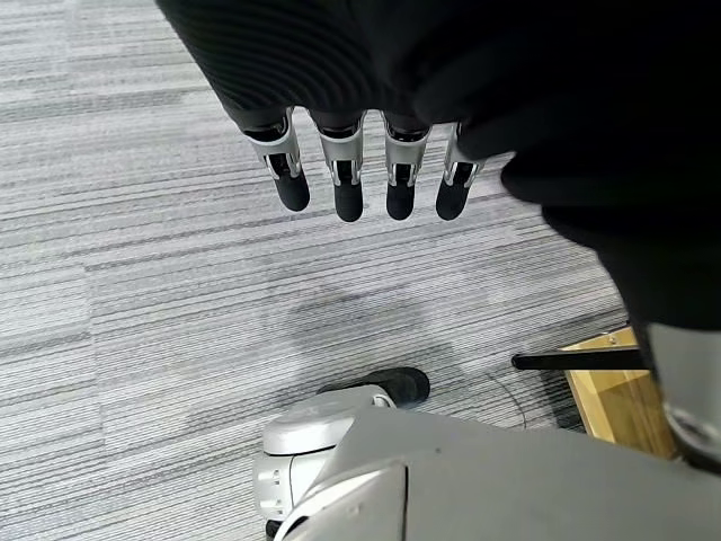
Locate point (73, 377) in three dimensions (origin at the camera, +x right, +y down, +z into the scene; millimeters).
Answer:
(-450, 131, 539)

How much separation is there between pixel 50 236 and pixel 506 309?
2.677 feet

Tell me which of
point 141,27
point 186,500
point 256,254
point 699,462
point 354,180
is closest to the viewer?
point 699,462

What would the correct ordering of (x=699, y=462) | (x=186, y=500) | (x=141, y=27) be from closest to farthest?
(x=699, y=462) < (x=186, y=500) < (x=141, y=27)

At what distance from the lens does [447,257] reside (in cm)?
70.5

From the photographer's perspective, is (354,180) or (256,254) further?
(256,254)

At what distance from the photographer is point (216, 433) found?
0.55m

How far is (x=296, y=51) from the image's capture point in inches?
2.70

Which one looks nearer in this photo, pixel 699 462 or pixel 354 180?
pixel 699 462

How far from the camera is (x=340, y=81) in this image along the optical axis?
0.247ft

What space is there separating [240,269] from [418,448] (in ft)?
1.73

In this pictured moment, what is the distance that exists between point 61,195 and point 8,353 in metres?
0.27

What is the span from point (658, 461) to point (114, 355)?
0.66 meters

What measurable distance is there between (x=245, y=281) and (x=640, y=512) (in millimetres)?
604

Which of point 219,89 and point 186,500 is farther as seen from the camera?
point 186,500

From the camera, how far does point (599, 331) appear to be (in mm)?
718

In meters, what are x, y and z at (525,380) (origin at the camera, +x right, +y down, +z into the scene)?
(0.293, 0.167, 0.660)

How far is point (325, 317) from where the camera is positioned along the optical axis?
0.63 m

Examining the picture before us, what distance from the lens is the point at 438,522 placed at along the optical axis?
112 millimetres

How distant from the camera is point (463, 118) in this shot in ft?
0.21

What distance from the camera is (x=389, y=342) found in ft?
2.08

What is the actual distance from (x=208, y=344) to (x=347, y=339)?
229mm

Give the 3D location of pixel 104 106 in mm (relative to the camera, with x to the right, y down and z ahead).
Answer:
(-495, -346, 661)
